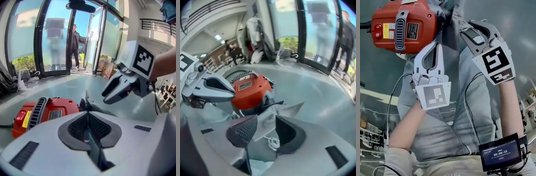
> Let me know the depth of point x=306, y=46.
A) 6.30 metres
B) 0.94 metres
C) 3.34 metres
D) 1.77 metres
B) 0.94 metres
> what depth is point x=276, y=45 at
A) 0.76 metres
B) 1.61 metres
B) 1.61 metres
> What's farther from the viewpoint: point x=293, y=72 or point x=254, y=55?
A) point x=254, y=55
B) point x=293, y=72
A) point x=254, y=55
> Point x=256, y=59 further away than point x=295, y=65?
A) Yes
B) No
A) Yes
